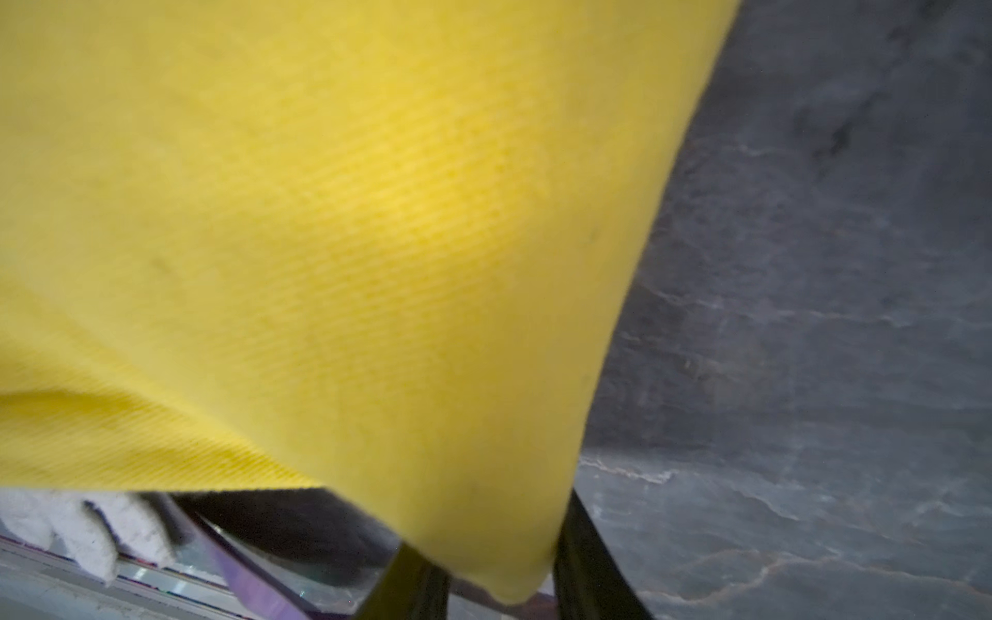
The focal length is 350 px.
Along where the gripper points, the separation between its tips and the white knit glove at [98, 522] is 3.6 cm.
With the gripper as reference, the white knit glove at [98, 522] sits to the left.
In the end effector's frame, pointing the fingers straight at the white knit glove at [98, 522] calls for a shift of 18.2 cm left and 6.6 cm down.
